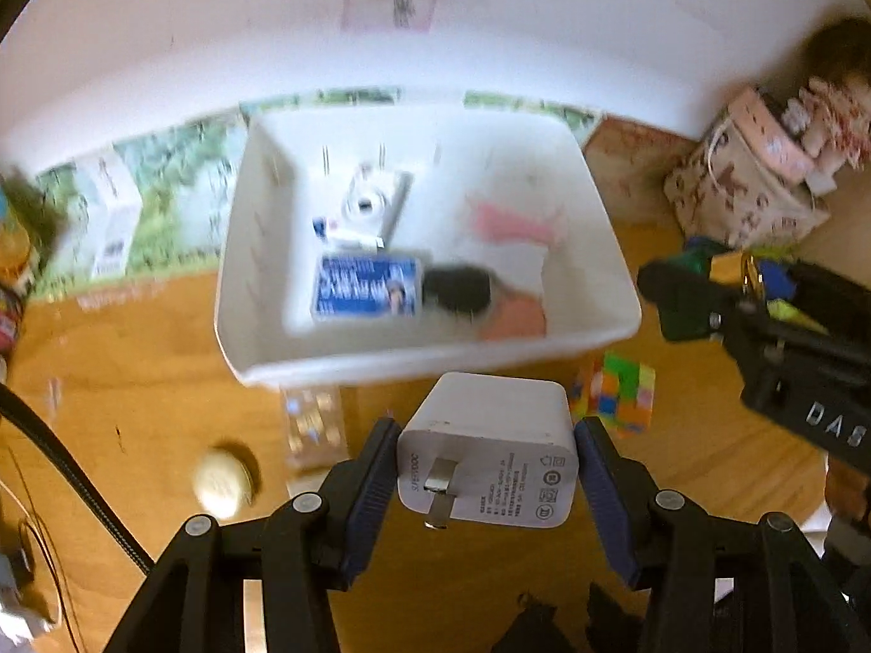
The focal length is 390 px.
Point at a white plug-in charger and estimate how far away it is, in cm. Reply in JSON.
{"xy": [491, 441], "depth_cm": 9.3}
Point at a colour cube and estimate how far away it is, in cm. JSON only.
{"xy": [618, 397], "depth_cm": 30.0}
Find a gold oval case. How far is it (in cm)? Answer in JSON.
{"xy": [221, 476], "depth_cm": 23.1}
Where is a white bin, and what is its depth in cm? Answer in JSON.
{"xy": [421, 362], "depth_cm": 26.1}
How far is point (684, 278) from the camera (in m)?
0.13
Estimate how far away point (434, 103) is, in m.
0.32
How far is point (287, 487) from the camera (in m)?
0.26
